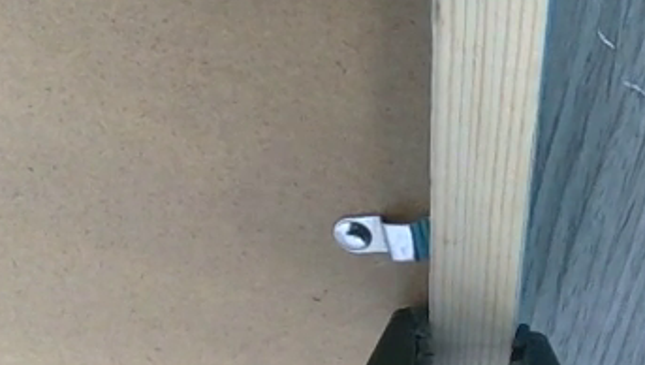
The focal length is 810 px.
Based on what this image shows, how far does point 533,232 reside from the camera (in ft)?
0.46

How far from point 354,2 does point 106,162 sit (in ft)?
0.18

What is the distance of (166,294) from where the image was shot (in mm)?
170

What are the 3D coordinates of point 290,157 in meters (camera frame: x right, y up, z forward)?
(-0.005, 0.004, 0.144)

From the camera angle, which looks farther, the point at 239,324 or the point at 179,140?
the point at 239,324

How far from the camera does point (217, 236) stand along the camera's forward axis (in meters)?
0.16

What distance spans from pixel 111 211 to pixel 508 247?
76 mm

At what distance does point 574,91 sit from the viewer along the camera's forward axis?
123 millimetres

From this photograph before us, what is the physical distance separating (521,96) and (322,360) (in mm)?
85

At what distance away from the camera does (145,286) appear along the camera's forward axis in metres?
0.17

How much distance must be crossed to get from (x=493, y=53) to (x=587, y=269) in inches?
2.27

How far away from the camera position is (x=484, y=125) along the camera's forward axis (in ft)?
0.36

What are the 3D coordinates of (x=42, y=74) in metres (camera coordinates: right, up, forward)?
(-0.043, 0.017, 0.142)

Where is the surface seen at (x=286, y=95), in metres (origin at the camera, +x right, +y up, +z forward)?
(-0.005, 0.014, 0.137)

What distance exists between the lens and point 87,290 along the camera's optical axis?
0.17 meters

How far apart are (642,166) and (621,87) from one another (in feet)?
0.05

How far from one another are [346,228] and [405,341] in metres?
0.03

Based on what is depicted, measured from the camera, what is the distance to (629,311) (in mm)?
146

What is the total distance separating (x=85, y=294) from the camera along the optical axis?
0.17 metres
